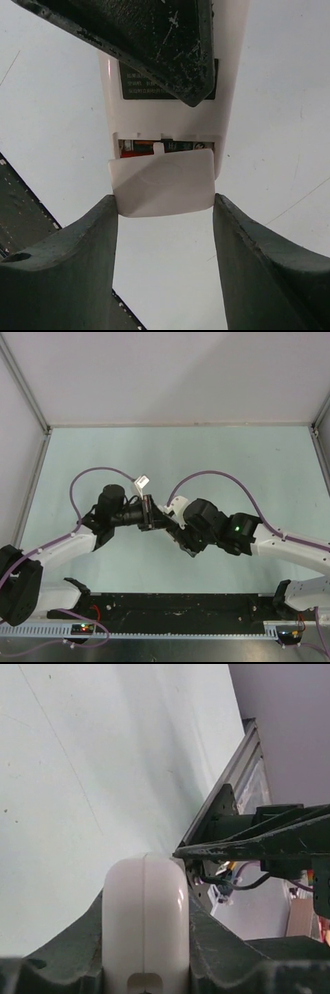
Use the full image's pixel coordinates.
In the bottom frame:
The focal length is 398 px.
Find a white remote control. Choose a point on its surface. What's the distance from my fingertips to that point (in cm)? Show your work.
Where the fingertips would meet: pixel (150, 890), depth ≈ 14.9 cm
White remote control: pixel (145, 922), depth ≈ 7.6 cm
Forward = object depth − fingertip depth = 7.6 − 14.9 = -7.3 cm
Right of the fingertips ≈ 0.0 cm
Down from the fingertips ≈ -0.3 cm
Total distance = √(forward² + right² + down²) = √((-7.3)² + 0.0² + (-0.3)²) = 7.3 cm
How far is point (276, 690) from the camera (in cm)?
68.7
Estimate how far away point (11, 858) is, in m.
0.27
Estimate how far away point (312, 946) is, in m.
0.20
